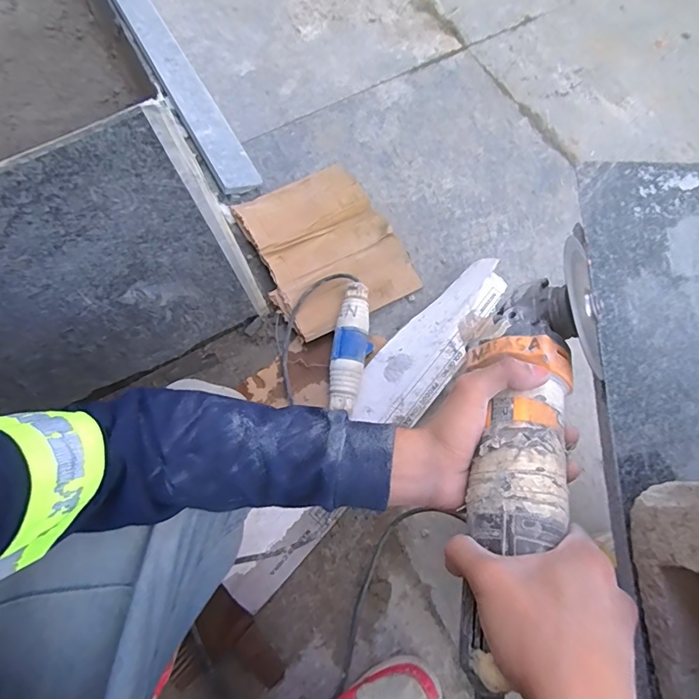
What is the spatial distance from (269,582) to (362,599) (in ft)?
0.405

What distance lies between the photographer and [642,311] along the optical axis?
0.348 meters

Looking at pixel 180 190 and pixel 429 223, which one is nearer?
pixel 180 190

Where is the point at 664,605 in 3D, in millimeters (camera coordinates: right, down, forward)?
(180, 147, 258)

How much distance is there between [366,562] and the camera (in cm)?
60.9

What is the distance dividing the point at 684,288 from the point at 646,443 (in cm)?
13.2

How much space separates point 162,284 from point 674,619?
21.69 inches

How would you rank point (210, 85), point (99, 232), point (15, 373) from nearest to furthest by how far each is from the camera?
point (99, 232)
point (15, 373)
point (210, 85)

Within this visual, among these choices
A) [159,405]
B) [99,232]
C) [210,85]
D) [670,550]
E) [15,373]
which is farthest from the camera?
[210,85]

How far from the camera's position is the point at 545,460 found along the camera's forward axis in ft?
0.924

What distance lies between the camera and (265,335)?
2.364ft

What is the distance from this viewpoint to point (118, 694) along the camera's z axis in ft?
0.992

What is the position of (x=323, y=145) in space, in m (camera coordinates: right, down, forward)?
(-0.050, -0.388, 0.857)

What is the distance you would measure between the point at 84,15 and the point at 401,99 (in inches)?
24.05

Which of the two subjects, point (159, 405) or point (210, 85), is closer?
point (159, 405)

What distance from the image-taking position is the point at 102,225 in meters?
0.429

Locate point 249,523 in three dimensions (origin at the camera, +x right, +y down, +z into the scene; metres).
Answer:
(-0.133, 0.232, 0.598)

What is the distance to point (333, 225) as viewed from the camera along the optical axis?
2.521 ft

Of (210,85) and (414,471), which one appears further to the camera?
(210,85)

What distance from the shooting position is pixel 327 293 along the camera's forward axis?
2.337 ft

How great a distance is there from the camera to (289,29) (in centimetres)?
98.2

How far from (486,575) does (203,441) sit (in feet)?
0.651

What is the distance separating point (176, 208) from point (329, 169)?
443 millimetres
